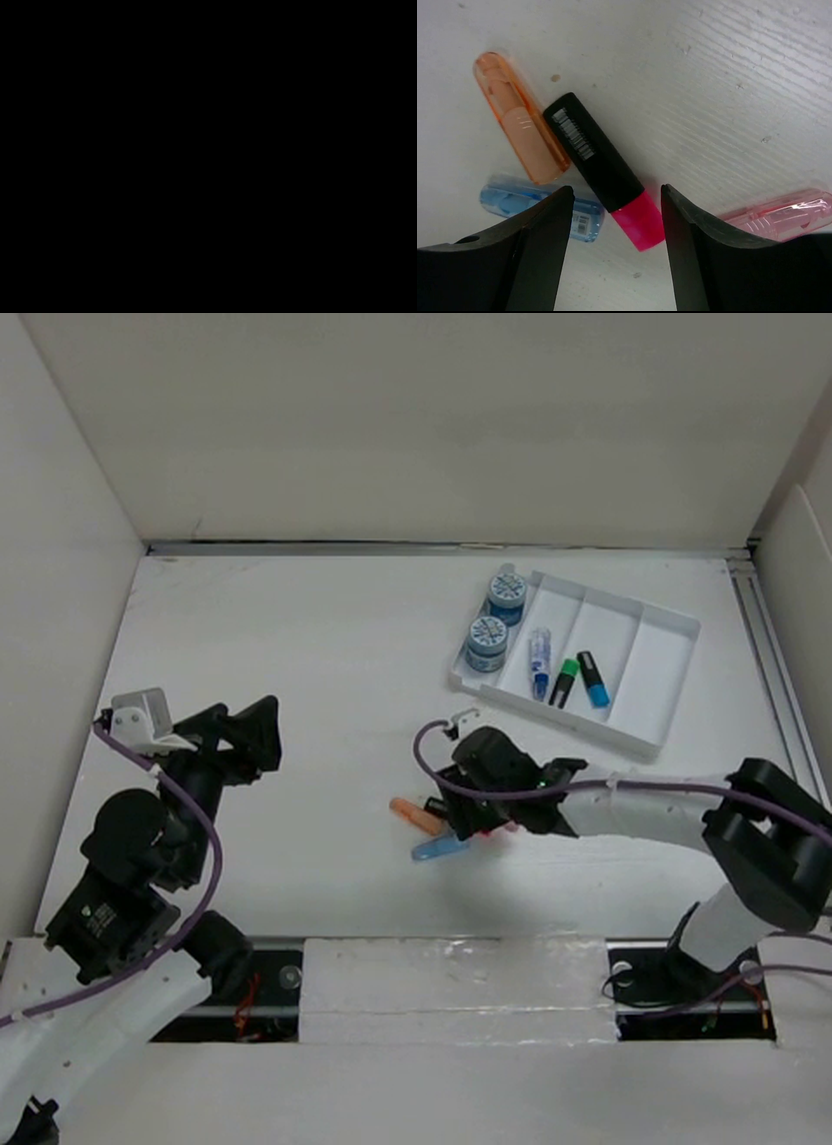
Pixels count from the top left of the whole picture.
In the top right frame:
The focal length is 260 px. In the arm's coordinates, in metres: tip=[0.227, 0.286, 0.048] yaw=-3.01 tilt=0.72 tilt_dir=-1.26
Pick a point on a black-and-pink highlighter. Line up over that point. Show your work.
Black-and-pink highlighter: at (599, 162)
Going straight down, the gripper lands at: (616, 190)
Gap right in the picture ≈ -0.010 m
Gap up in the picture ≈ 0.016 m
Picture right, in the arm's axes = (cos(yaw), sin(yaw)) = (cos(-3.01), sin(-3.01)) = (-0.991, -0.131)
Picture up, in the arm's axes = (-sin(yaw), cos(yaw)) = (0.131, -0.991)
Move = gap right × picture right + gap up × picture up = -0.010 × (-0.991, -0.131) + 0.016 × (0.131, -0.991) = (0.012, -0.015) m
Target = tip + move = (0.227, 0.286) + (0.012, -0.015) = (0.239, 0.271) m
Distance to move = √(0.012² + (-0.015)²) = 0.019 m
Lined up before moving (within 0.02 m)? 0.019 < 0.02, so yes
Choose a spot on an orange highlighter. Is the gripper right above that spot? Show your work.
Orange highlighter: at (521, 117)
Going straight down, the gripper lands at: (616, 190)
Gap right in the picture ≈ -0.056 m
Gap up in the picture ≈ 0.044 m
Picture right, in the arm's axes = (cos(yaw), sin(yaw)) = (cos(-3.01), sin(-3.01)) = (-0.991, -0.131)
Picture up, in the arm's axes = (-sin(yaw), cos(yaw)) = (0.131, -0.991)
Move = gap right × picture right + gap up × picture up = -0.056 × (-0.991, -0.131) + 0.044 × (0.131, -0.991) = (0.061, -0.036) m
Target = tip + move = (0.227, 0.286) + (0.061, -0.036) = (0.288, 0.250) m
Distance to move = √(0.061² + (-0.036)²) = 0.071 m
Lined up (within 0.02 m)? 0.071 ≥ 0.02, so no
